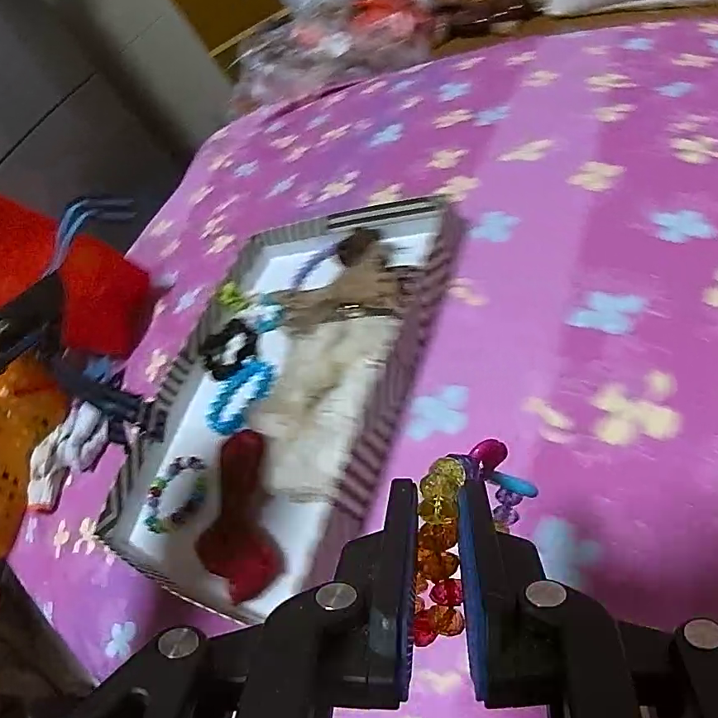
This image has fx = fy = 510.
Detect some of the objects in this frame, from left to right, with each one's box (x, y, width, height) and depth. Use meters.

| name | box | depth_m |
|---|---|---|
| striped cardboard box | [96, 198, 369, 425] | 0.282 |
| black scrunchie | [200, 318, 59, 63] | 0.435 |
| blue beaded bracelet | [207, 357, 68, 78] | 0.392 |
| cream lace fabric | [247, 316, 153, 186] | 0.312 |

